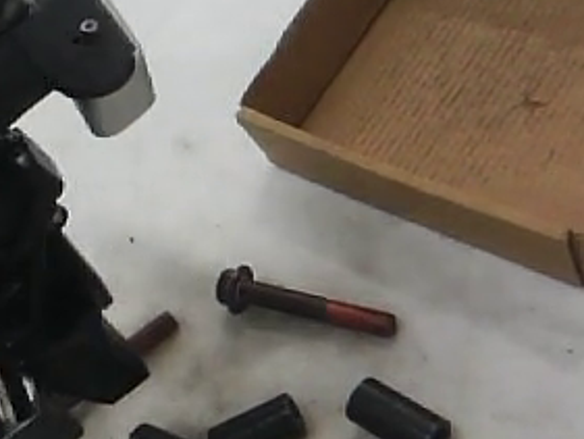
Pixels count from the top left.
quick check: the cardboard box at <410, 177> or the surface at <433, 13> closer to cam? Reply in plain English.
The cardboard box at <410, 177> is the nearer one.
Estimate the true distance between the surface at <173, 346> and the cardboard box at <410, 177>. Reply in plain English.
My estimate is 12.3 cm.
quick q: the surface at <281, 348> farther from cam than the surface at <169, 19>?
No.
need distance the surface at <300, 75> to the surface at <543, 381>
Reply in plain English.
Just about 17.1 cm.
what is distance between the surface at <169, 19> and the surface at <433, 13>
Reply in plain English.
Somewhere around 14.1 cm.
Now find how far the surface at <140, 217> is from the surface at <281, 348>. Reply in plain English.
10.3 cm or so.
So which is further, the surface at <173, 346> or the surface at <543, 381>? Reply in plain English.
The surface at <173, 346>, it's more distant.
Is the surface at <140, 217> in excess of 70 cm from the lens?
No.
